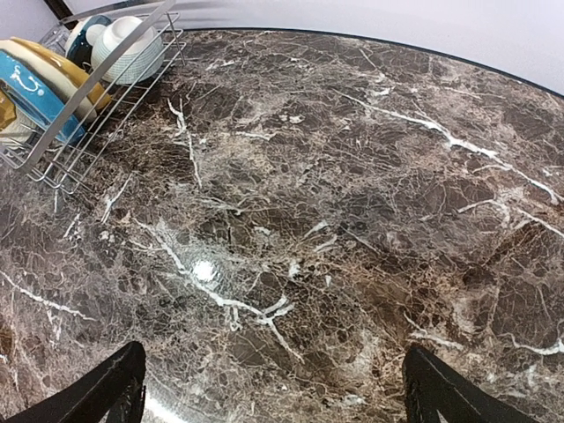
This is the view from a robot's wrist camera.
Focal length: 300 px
[request] Along the approach direction, how far is the yellow plate at pixel (73, 72) past the fingertips? Give it in inches.
[reply] around 10.3 inches
[request] Measure the sideways offset of the marble from the jaws. Give it in inches.
[reply] right 2.8 inches
[request] How far does the white bowl at pixel (145, 52) sit to either side of the jaws? Give it in inches.
[reply] left 6.8 inches
[request] Measure how far the blue plate at pixel (26, 90) is from the gripper's fingertips. Give it in inches.
[reply] around 14.6 inches
[request] Relative to the hand, does the yellow plate at pixel (73, 72) fall on the left or right?
[reply] left
